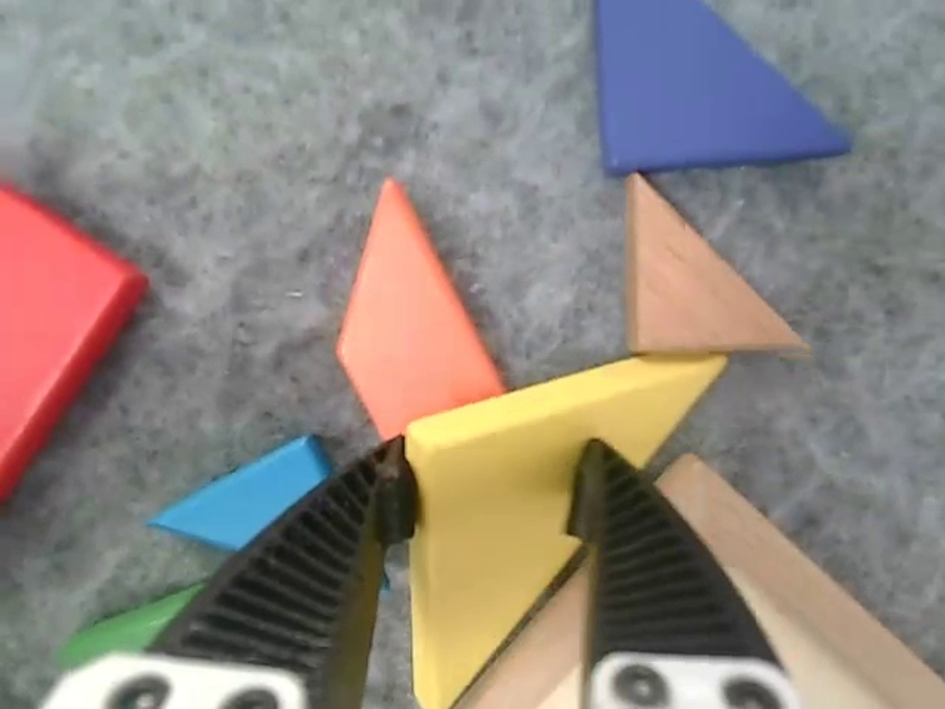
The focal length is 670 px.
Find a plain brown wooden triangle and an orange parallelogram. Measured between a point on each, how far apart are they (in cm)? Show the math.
Plain brown wooden triangle: pixel (679, 288), depth: about 13.4 cm
Orange parallelogram: pixel (415, 316), depth: about 13.3 cm
Offset across the image: about 5.3 cm
Depth offset = 13.4 - 13.3 = 0.1 cm
Straight-line distance = sqrt(offset across the image^2 + depth offset^2) = sqrt(5.3^2 + 0.1^2) = 5.3 cm
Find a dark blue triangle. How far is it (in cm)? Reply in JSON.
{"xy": [694, 96], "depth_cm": 13.0}
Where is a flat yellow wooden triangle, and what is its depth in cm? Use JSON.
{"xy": [517, 473], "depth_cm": 12.4}
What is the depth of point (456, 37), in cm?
13.1
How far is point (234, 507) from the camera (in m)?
0.136
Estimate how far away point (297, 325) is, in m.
0.138
